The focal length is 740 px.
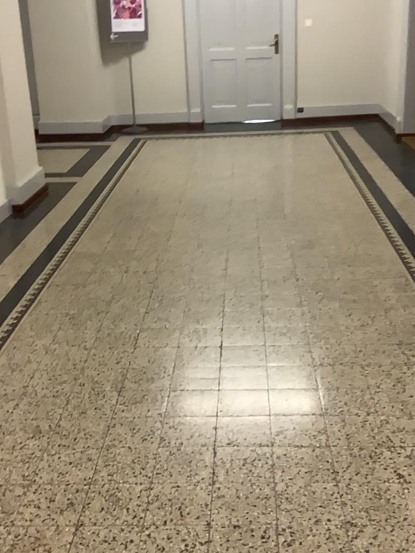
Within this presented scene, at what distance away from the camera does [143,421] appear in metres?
2.81

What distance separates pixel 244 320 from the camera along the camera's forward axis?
3.62 m

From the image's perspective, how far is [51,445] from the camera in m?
2.68

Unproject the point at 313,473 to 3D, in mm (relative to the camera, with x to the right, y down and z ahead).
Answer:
(348, 644, 2463)

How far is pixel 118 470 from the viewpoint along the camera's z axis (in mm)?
2530

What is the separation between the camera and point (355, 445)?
8.52 ft

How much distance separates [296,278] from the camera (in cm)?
411

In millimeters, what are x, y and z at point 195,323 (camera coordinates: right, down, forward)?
(-59, 227, 3601)

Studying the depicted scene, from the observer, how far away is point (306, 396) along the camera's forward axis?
293 cm

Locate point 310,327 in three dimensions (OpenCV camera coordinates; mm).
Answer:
(487, 238, 3520)

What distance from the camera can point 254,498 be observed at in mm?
2356

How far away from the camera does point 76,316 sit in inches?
147
